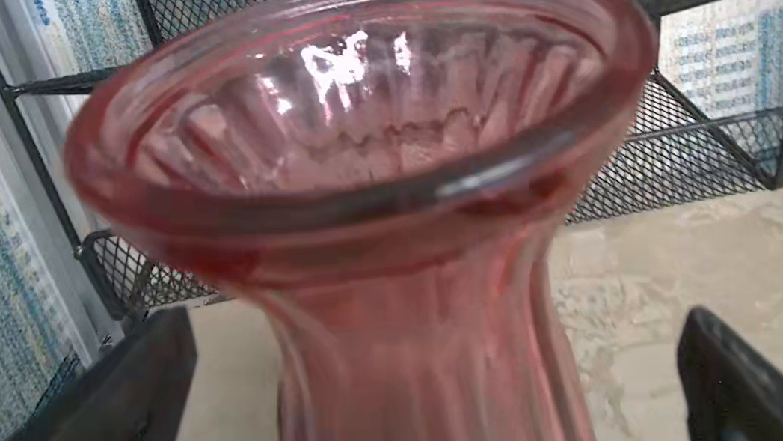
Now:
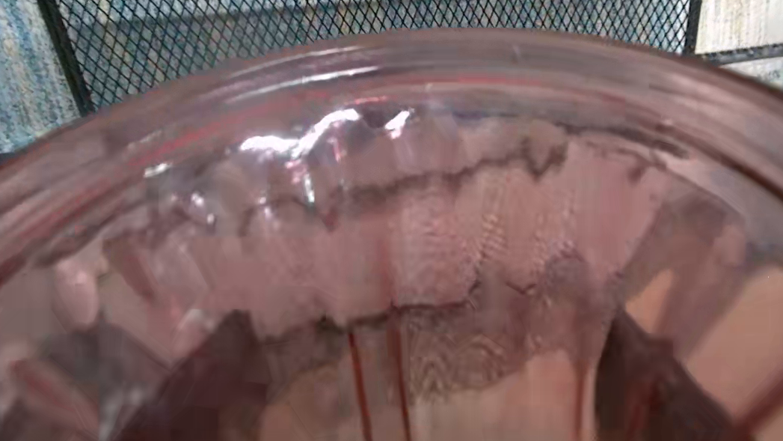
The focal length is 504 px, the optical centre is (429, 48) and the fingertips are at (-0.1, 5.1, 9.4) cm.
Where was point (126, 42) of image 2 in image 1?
[192, 6]
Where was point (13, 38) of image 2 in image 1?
[106, 6]
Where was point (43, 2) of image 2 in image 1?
out of view
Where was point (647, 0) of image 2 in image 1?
out of view
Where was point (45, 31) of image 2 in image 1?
out of view
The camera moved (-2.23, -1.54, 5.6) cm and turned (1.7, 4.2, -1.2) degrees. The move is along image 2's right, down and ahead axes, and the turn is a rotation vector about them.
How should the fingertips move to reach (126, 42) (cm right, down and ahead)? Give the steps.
Match in image 1: (192, 6)
Lens distortion: small, but non-square pixels can throw off triangulation
Depth ≈ 24.8 cm
Right of the camera = (x − centre x) × depth ÷ focal length = (126 − 429) × 24.8 ÷ 504 = -14.9 cm
Down from the camera = (y − centre y) × depth ÷ focal length = (42 − 48) × 24.8 ÷ 504 = -0.3 cm
Offset = (right, down, depth) − fingertips = (-14.9, -0.3, 24.8) − (-0.1, 5.1, 9.4) = (-14.8, -5.4, 15.4) cm
Would the fingertips close on that exact spot? no
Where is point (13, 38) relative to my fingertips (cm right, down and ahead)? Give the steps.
Match in image 1: (106, 6)
Lens distortion: small
Corrected for the turn = (106, 6) rotated by (-1.7, -4.2, 1.2) degrees = (53, 12)
Disparity in x = 53 − 13 = 40 px
Pixels from centre = 53 − 429 = -376 px
Depth = (focal length × move right − pixels from centre × move ahead) ÷ disparity = (504 × (-2.23) − (-376) × 5.6) ÷ 40 = (-1123.92 − (-2105.6)) ÷ 40 = 981.68 ÷ 40 = 24.5 cm
Right of the camera = (x − centre x) × depth ÷ focal length = (13 − 429) × 24.5 ÷ 504 = -20.2 cm
Down from the camera = (y − centre y) × depth ÷ focal length = (38 − 48) × 24.5 ÷ 504 = -0.5 cm
Offset = (right, down, depth) − fingertips = (-20.2, -0.5, 24.5) − (-0.1, 5.1, 9.4) = (-20.1, -5.6, 15.1) cm
Would the fingertips close on that exact spot? no
